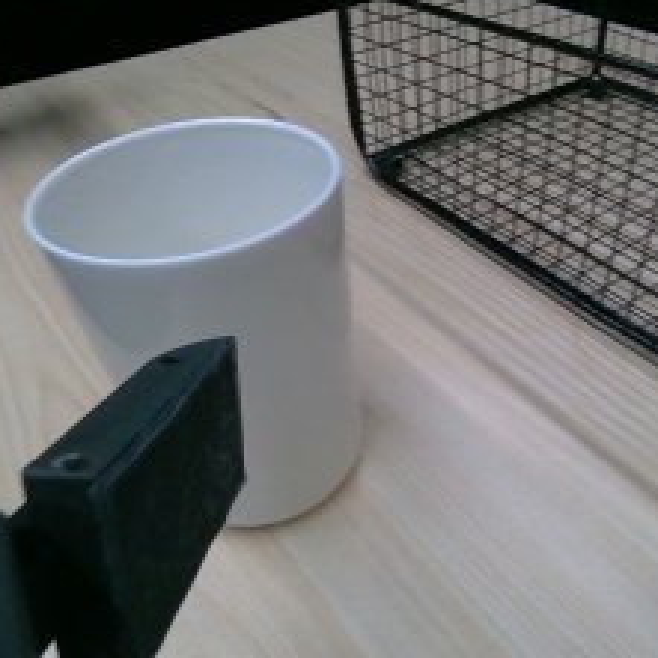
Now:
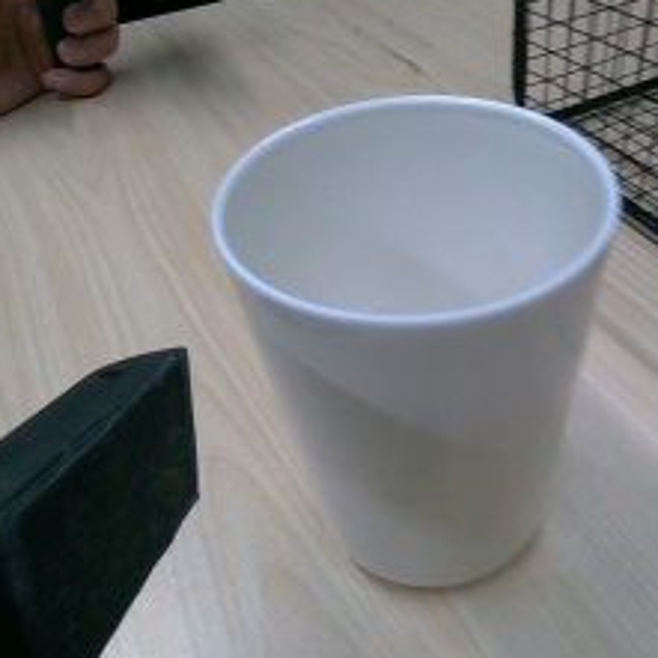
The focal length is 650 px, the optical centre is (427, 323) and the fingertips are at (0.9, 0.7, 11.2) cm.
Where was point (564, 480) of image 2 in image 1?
[380, 436]
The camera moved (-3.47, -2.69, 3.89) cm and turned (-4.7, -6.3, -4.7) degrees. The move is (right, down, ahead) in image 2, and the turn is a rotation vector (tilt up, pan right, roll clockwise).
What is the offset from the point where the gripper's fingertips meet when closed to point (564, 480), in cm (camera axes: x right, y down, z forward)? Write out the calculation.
Same point in image 1: (380, 436)
Lens distortion: small
With the camera's turn undone = (380, 436) rotated by (4.7, 6.3, 4.7) degrees = (445, 380)
Parallax in x = 445 − 564 = -119 px
Pixels from centre = 445 − 427 = 18 px
Depth = (focal length × move right − pixels from centre × move ahead) / parallax = (650 × (-3.47) − 18 × 3.89) / (-119) = (-2255.5 − 70.02) / (-119) = -2325.52 / (-119) = 19.5 cm
Right of the camera = (x − centre x) × depth / focal length = (564 − 427) × 19.5 / 650 = 4.1 cm
Down from the camera = (y − centre y) × depth / focal length = (480 − 323) × 19.5 / 650 = 4.7 cm
Offset = (right, down, depth) − fingertips = (4.1, 4.7, 19.5) − (0.9, 0.7, 11.2) = (3.2, 4.0, 8.3) cm
Between the fingers? no
